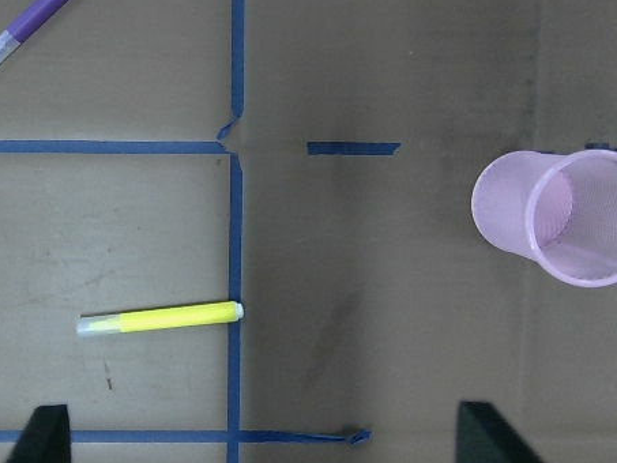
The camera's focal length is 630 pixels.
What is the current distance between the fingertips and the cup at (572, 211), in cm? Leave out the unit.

43.2

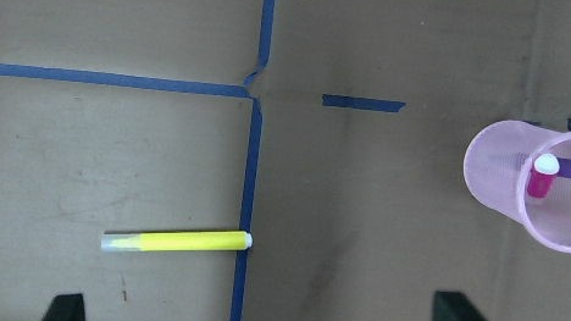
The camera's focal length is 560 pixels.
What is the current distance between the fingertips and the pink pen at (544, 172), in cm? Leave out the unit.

37.1

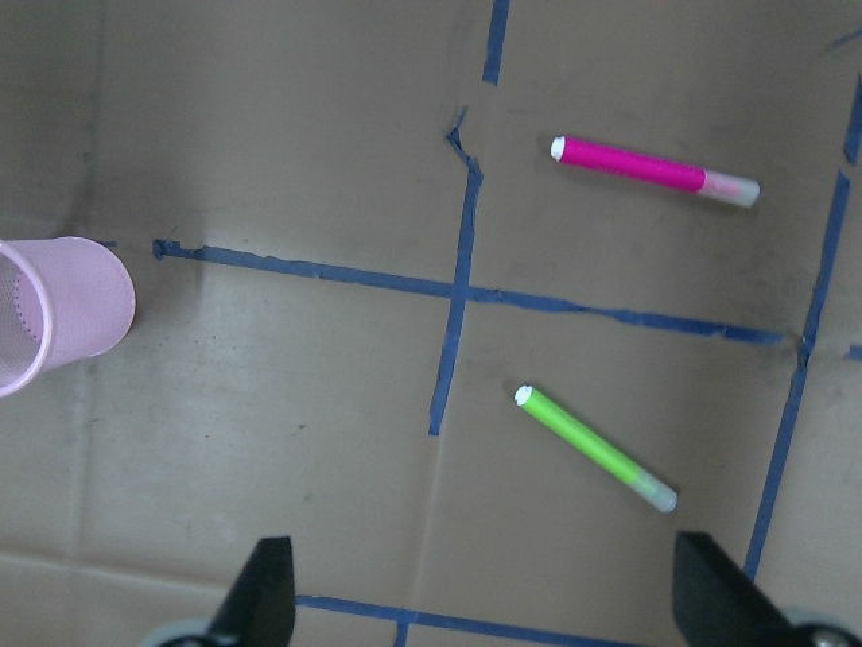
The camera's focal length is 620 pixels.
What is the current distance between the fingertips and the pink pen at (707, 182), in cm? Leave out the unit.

32.2

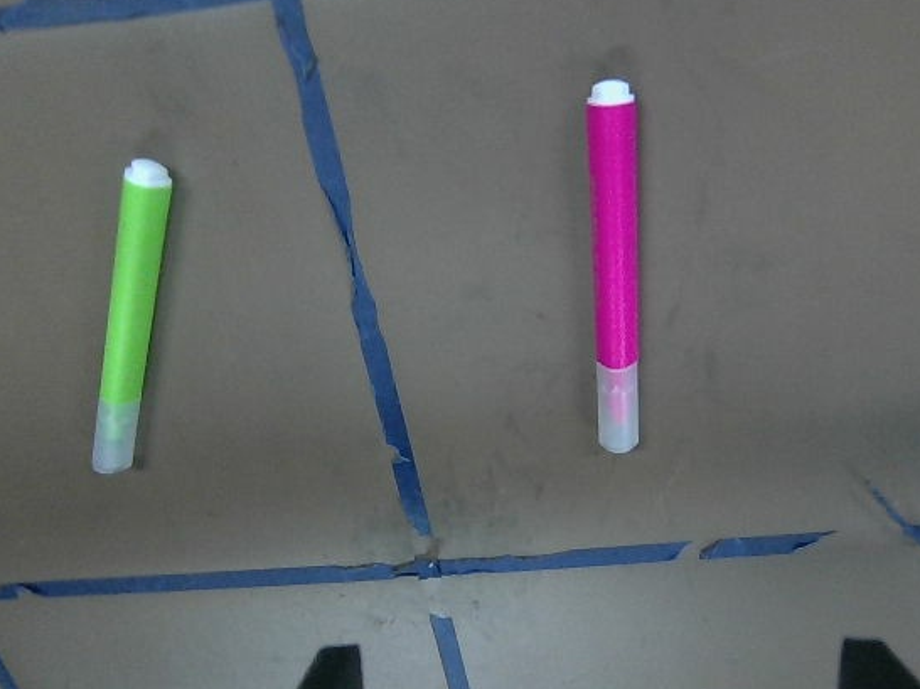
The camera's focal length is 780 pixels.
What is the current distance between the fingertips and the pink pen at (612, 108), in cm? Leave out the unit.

16.9

